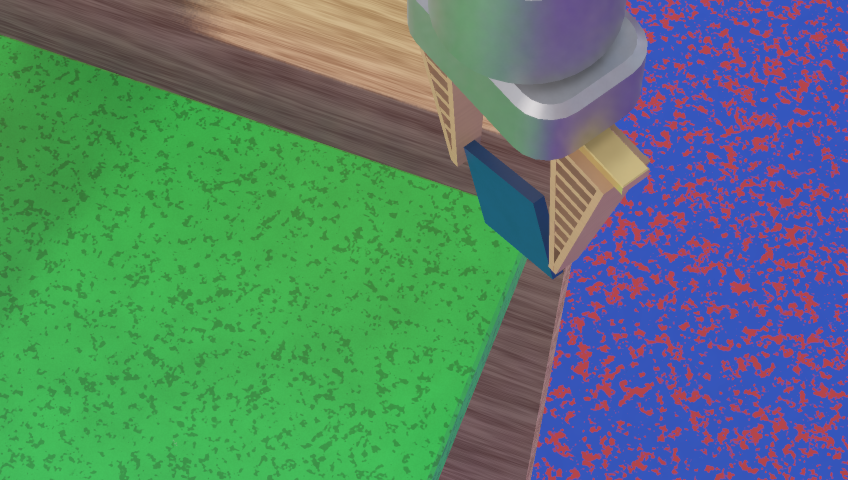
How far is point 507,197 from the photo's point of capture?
0.935 m

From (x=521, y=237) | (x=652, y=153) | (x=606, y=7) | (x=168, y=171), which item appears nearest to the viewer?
(x=606, y=7)

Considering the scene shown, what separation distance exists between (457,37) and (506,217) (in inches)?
7.31

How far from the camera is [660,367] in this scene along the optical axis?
5.701 ft

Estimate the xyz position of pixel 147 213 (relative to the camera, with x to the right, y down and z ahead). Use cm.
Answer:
(-13.7, -1.3, 108.4)

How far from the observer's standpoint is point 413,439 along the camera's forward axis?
103.0 centimetres

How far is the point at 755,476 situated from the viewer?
1.695 meters

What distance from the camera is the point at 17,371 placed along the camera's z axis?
3.414 ft

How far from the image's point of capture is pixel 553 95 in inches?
30.97

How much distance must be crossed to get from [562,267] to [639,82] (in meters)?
0.137

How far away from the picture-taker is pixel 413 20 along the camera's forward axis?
826mm

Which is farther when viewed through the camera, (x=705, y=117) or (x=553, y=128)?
(x=705, y=117)

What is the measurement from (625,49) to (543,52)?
43mm

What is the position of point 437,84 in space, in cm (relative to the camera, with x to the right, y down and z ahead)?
(0.6, -6.5, 91.4)

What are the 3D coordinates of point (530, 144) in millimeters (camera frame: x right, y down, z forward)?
(39, -35, 805)

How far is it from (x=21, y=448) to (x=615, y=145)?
354mm

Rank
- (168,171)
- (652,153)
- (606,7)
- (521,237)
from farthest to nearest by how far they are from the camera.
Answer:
(652,153)
(168,171)
(521,237)
(606,7)

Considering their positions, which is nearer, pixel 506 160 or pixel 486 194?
pixel 486 194

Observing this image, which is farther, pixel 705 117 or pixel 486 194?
pixel 705 117

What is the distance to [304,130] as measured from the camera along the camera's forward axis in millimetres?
1203

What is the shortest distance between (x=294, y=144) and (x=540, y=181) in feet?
0.453

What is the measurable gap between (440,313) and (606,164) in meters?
0.261

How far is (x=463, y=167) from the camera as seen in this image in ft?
3.854
